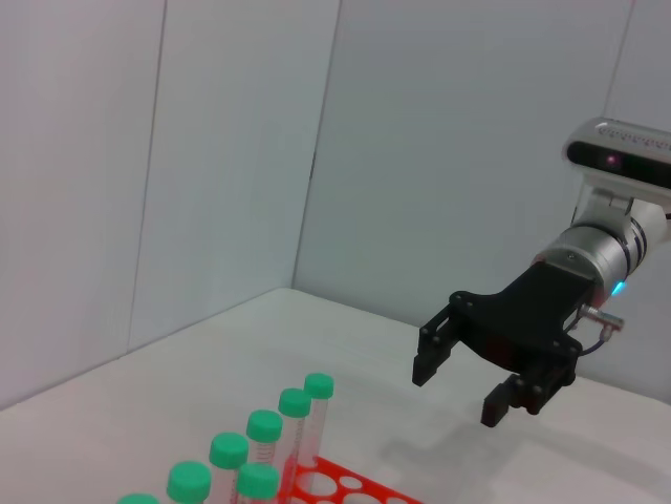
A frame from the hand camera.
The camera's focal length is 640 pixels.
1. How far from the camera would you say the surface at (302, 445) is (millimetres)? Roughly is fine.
About 434 mm.
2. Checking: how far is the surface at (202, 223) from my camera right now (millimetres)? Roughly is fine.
About 763 mm.
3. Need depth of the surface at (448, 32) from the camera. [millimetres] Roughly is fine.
About 905 mm.
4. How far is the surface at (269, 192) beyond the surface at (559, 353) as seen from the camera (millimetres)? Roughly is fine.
About 476 mm.
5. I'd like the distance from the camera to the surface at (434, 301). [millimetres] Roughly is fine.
About 969 mm.
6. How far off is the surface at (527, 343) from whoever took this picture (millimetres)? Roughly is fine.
About 431 mm.
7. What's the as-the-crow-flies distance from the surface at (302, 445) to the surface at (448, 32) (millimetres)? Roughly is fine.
About 672 mm.
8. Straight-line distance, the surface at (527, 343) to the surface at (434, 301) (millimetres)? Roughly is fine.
About 538 mm.
